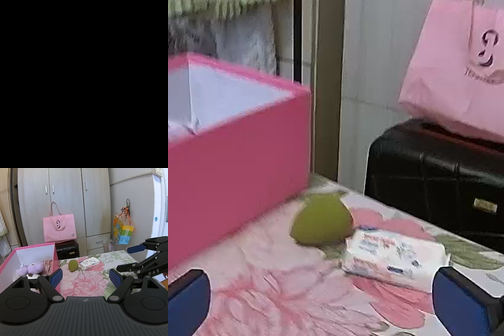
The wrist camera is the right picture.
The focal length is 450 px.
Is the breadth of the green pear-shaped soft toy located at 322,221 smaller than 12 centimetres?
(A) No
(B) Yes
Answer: B
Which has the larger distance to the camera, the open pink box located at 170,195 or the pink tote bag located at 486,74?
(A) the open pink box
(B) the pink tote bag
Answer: B
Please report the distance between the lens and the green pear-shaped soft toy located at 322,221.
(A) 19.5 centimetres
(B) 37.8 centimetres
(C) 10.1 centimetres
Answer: B
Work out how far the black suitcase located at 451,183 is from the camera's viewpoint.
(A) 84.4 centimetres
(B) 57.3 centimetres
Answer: A
